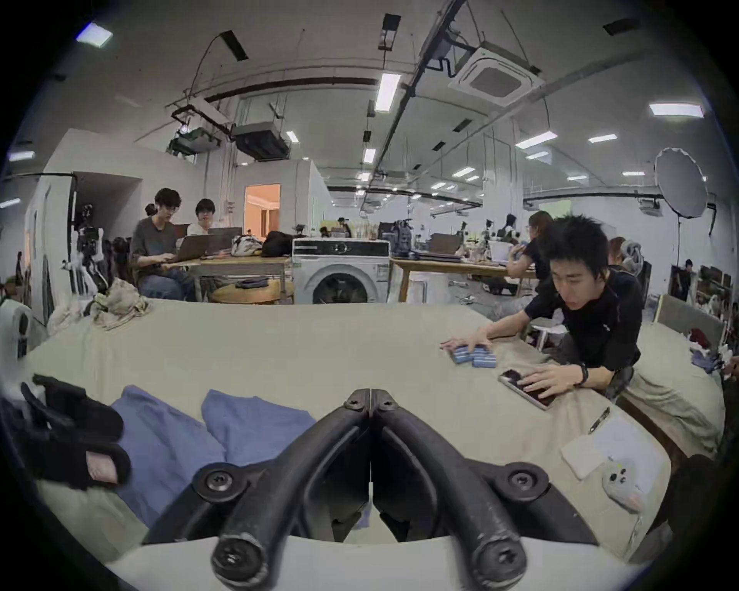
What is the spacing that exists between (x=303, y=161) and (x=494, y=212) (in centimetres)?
554.4

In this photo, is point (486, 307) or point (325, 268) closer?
point (325, 268)

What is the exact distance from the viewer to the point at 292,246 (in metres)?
1.243

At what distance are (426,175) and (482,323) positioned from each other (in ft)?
27.690

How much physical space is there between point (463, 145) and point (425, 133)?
5.307ft

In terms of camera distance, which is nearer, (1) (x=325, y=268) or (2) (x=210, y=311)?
(2) (x=210, y=311)

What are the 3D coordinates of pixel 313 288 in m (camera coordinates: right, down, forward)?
(-0.339, -0.043, 1.310)

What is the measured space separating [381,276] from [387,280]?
4.5 cm

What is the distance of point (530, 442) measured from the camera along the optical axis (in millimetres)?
248

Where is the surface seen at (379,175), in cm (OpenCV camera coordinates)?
(37.0, -447.7, 737.3)

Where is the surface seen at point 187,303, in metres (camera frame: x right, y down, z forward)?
(-0.907, 0.038, 0.845)

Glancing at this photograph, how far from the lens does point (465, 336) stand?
0.678 m

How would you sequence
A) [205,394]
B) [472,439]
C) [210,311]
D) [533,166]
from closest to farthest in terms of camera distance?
[472,439] → [205,394] → [210,311] → [533,166]

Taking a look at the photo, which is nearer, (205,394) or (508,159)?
(205,394)

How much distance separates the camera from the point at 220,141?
3916 mm

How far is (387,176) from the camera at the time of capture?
744.0 centimetres

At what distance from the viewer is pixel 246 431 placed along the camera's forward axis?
0.853 feet

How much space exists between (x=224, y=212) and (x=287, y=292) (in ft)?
17.239

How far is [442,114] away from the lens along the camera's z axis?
197.33 inches

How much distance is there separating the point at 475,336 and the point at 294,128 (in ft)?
26.857

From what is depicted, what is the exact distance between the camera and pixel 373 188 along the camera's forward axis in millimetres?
7372

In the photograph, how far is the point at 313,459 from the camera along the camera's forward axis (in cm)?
6.0

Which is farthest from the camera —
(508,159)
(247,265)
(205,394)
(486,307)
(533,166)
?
(533,166)
